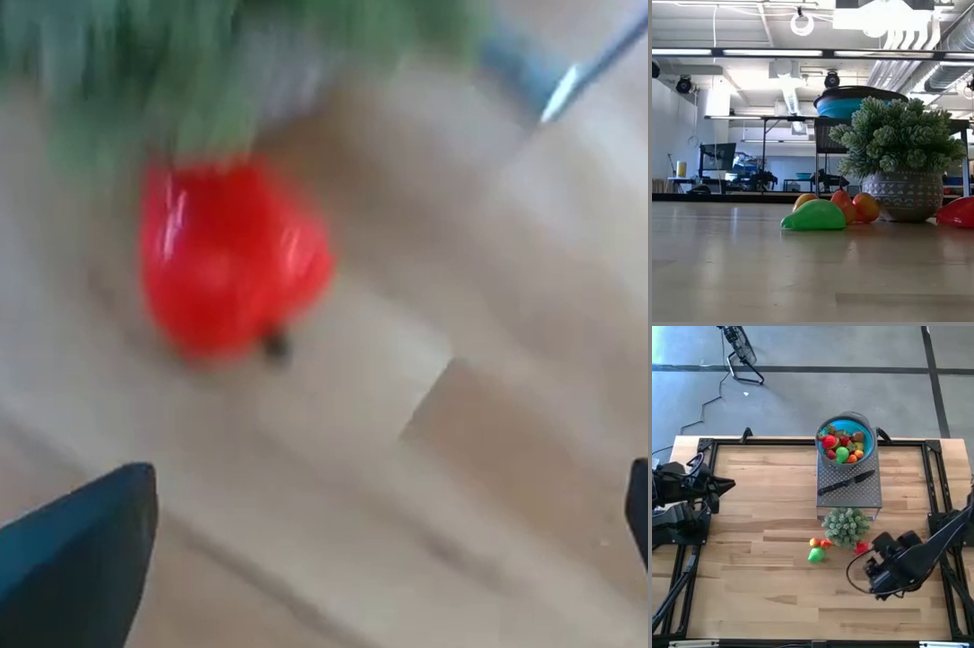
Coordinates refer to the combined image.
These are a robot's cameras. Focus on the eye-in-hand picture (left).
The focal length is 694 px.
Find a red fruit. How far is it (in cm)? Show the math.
Position in the image: (233, 255)
Edge pixels: (142, 267), (330, 251)
Size in the image = √((330 - 142)² + (267 - 251)²) = 189 px
Physical size ≈ 5.4 cm
Depth = focal length · physical size / size in the image = 694 · 5.4 / 189 = 19.8 cm
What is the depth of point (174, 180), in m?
0.19
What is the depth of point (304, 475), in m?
0.21
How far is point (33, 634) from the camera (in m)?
0.07
